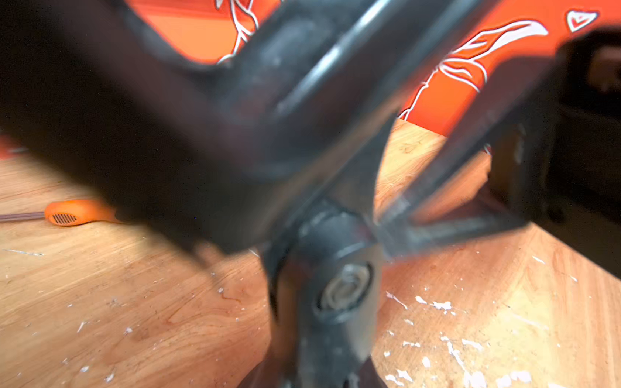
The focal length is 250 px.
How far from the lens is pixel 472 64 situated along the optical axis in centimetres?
58.6

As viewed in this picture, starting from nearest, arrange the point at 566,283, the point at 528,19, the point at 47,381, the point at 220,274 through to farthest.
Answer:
the point at 47,381 → the point at 220,274 → the point at 566,283 → the point at 528,19

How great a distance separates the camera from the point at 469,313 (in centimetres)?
22.8

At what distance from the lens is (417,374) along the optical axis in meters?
0.183

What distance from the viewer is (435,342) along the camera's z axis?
203 millimetres

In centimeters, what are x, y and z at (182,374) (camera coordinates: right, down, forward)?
(-8.4, 11.1, 16.9)

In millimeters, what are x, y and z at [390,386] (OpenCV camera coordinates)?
(56, 125, 176)

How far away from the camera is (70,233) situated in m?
0.248

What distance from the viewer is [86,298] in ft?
0.660

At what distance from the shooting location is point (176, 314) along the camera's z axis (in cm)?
19.9

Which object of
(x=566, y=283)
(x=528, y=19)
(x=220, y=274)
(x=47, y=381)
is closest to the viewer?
(x=47, y=381)

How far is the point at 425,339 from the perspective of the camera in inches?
8.05

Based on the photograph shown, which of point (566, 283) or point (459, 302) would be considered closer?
point (459, 302)

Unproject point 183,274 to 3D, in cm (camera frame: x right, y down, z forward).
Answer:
(-11.2, 6.7, 22.6)

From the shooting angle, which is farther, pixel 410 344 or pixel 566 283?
pixel 566 283

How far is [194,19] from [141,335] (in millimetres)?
459

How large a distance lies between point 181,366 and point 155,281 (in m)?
0.075

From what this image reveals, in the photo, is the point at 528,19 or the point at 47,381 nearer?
the point at 47,381

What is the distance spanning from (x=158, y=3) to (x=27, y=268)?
1.250ft

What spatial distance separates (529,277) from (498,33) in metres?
0.529

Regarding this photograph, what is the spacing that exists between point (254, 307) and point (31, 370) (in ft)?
0.448

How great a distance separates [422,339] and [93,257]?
293 millimetres

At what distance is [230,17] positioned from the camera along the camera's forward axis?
467mm
